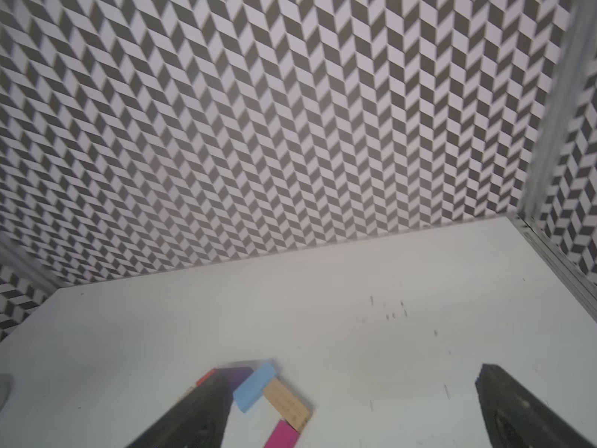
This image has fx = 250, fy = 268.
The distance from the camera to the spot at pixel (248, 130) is 47.2 cm.
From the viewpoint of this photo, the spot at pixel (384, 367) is 32.8 cm away.
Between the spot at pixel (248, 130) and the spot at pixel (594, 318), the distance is 60.1 cm.
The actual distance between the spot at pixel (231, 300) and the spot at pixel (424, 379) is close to 34.4 cm.
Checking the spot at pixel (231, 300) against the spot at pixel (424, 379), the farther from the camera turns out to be the spot at pixel (231, 300).
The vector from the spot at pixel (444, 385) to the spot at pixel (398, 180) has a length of 33.9 cm.
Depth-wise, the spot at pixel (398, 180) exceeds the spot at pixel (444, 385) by 20.1 cm.
